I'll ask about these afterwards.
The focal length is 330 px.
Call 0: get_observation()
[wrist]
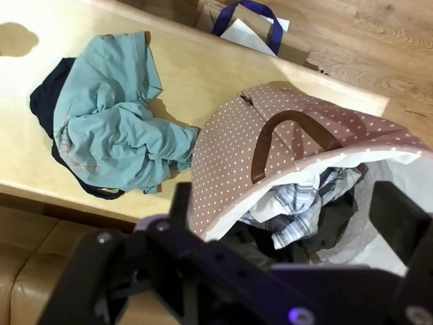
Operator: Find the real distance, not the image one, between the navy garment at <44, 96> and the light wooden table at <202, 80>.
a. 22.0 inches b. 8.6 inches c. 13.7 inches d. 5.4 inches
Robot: c
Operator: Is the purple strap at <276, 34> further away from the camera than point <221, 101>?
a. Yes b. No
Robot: a
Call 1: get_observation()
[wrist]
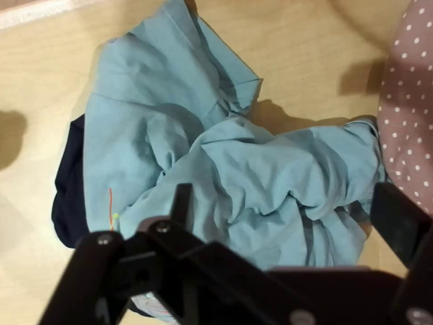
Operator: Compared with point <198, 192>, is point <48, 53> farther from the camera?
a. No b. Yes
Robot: b
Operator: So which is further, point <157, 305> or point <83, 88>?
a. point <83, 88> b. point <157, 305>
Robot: a
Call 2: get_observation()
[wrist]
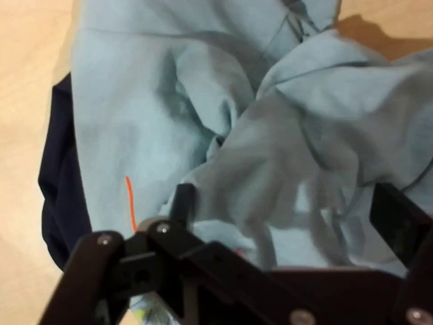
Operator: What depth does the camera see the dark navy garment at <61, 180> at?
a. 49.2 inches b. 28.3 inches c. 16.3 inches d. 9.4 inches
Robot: d
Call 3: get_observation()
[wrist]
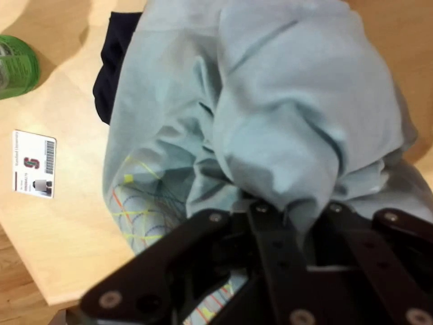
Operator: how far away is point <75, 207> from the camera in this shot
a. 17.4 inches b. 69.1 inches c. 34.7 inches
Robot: a
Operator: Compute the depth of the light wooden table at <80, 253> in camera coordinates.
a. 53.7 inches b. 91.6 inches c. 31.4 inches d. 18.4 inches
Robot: d
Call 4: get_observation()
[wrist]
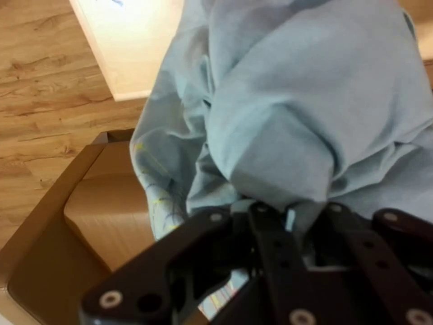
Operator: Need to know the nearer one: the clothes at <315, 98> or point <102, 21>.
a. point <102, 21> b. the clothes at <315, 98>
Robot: b
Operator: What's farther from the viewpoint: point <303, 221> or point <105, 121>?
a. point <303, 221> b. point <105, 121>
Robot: b
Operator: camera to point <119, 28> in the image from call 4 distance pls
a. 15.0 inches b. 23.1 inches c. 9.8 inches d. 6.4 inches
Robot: b
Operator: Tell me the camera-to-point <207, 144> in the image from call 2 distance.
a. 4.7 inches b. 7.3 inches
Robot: b
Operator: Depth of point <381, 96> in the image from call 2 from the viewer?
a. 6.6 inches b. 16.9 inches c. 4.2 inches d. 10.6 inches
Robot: a
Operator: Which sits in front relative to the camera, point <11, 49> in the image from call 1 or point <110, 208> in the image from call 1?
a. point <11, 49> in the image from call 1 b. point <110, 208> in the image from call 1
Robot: b
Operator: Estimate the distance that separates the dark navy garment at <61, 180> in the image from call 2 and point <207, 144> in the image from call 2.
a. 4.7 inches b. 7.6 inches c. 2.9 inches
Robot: a
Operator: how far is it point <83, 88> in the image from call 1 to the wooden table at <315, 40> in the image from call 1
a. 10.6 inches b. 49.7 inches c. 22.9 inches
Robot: a
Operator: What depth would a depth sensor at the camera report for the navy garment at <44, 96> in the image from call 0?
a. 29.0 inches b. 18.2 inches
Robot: a
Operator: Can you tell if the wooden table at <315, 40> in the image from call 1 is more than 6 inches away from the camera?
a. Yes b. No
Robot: a
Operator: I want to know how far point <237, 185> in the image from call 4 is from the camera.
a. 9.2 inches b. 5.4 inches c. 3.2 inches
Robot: b
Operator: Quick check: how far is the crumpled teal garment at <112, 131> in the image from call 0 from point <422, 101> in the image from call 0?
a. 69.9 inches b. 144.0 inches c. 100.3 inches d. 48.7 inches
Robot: d
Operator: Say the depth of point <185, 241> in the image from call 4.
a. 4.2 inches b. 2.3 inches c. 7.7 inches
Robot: a
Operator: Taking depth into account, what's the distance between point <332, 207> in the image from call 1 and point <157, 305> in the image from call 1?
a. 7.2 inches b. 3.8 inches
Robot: a
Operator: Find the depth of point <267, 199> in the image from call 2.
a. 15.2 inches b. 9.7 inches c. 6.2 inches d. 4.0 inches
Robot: c
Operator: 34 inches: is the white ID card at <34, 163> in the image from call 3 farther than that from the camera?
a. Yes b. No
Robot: b
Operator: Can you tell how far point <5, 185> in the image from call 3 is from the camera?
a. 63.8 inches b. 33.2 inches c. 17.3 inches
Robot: c
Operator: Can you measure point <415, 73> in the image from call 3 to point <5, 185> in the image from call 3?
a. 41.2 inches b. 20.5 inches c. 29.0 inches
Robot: b
